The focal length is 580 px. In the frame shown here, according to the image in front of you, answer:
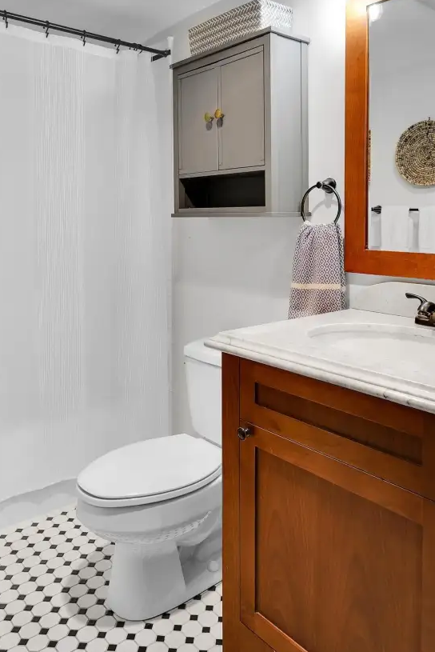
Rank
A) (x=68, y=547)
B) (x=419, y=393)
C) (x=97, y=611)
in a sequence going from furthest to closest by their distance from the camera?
(x=68, y=547)
(x=97, y=611)
(x=419, y=393)

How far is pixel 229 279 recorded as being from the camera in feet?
7.76

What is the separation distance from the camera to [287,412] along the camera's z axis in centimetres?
131

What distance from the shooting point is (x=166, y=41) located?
2.49 m

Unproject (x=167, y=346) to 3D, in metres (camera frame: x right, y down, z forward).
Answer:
(-0.23, 0.09, 2.65)

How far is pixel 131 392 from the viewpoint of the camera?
2577mm

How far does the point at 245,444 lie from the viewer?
1424 millimetres

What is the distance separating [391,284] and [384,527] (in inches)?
31.5

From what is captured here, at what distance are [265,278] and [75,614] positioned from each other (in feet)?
4.31

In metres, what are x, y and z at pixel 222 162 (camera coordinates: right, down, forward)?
(0.02, -0.58, 2.01)

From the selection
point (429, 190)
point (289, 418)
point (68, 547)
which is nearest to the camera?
point (289, 418)

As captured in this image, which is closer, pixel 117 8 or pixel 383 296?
pixel 383 296

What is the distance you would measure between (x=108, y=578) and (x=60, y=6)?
2184 millimetres

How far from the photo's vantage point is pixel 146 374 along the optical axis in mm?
2599

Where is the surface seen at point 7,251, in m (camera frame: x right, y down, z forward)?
(-0.81, -0.29, 2.19)

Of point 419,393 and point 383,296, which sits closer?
point 419,393

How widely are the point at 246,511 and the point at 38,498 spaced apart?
1393 mm

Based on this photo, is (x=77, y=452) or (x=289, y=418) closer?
(x=289, y=418)

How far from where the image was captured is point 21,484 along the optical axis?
2.36m

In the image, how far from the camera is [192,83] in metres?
2.09

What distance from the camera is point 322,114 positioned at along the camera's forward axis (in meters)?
1.89

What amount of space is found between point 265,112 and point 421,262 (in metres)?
0.69

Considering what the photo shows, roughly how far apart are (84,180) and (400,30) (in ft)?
4.26
